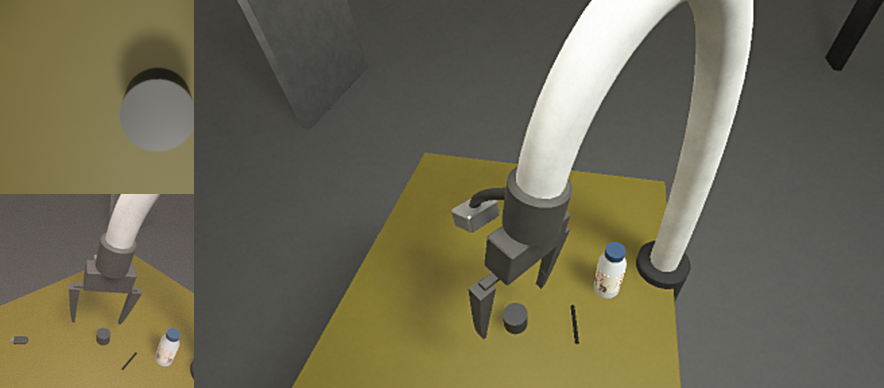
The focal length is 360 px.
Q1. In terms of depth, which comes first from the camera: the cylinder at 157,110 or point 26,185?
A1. The cylinder at 157,110.

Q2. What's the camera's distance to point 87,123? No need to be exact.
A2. 22 cm.

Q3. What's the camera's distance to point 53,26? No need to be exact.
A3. 20 cm.

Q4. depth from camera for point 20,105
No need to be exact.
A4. 22 cm.

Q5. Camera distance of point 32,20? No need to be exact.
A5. 20 cm.

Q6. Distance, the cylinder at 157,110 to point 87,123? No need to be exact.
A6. 5 cm.

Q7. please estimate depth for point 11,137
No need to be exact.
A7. 23 cm.

